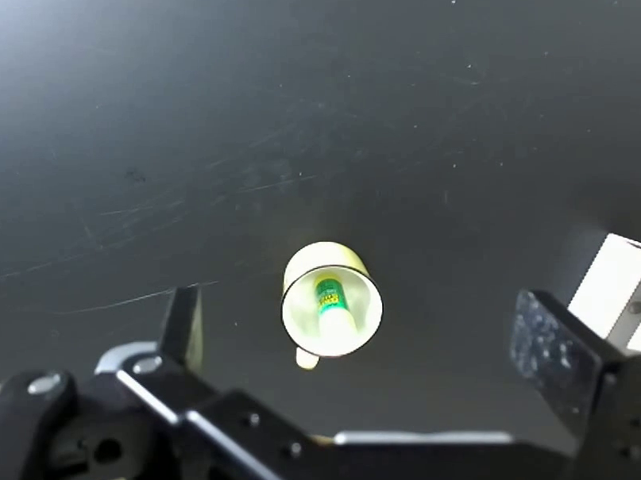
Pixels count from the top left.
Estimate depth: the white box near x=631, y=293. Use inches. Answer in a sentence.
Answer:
The white box near x=631, y=293 lies at roughly 24.0 in from the camera.
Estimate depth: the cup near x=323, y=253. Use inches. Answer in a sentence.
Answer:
The cup near x=323, y=253 lies at roughly 22.7 in from the camera.
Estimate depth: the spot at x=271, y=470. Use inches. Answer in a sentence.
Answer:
The spot at x=271, y=470 lies at roughly 3.1 in from the camera.
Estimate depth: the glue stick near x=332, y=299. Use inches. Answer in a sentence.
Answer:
The glue stick near x=332, y=299 lies at roughly 21.8 in from the camera.
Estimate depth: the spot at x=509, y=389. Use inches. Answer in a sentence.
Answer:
The spot at x=509, y=389 lies at roughly 27.2 in from the camera.
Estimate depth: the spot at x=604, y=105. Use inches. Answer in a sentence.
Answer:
The spot at x=604, y=105 lies at roughly 23.4 in from the camera.
